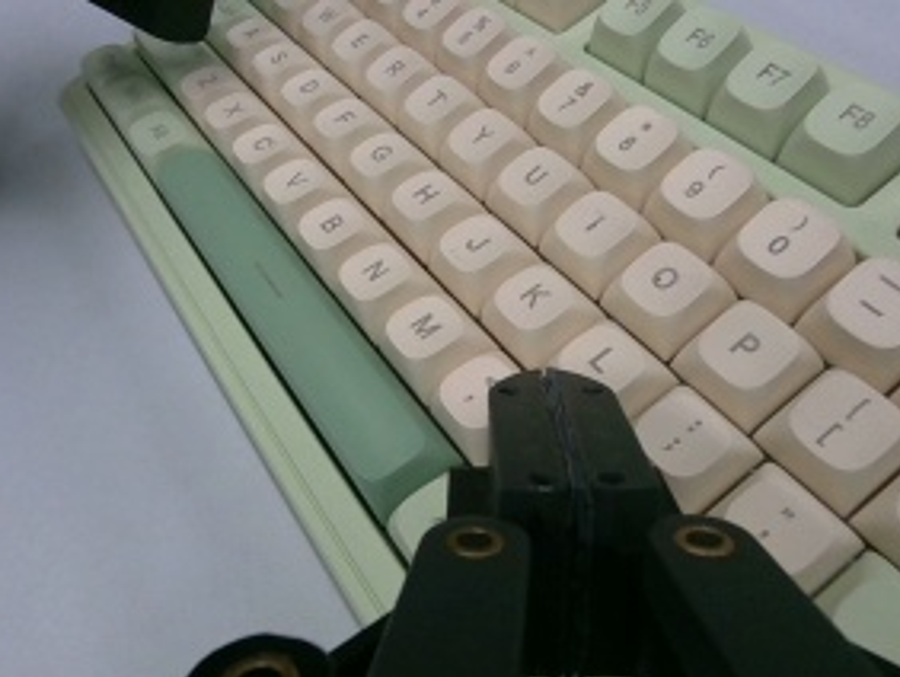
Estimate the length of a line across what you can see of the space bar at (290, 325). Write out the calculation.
Physical size ≈ 1.7 cm
Edge pixels: (262, 348), (329, 295)
Apparent size = √((329 - 262)² + (348 - 295)²) = 85 px
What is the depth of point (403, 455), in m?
0.119
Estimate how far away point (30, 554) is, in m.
0.157
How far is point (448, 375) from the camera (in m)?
0.124
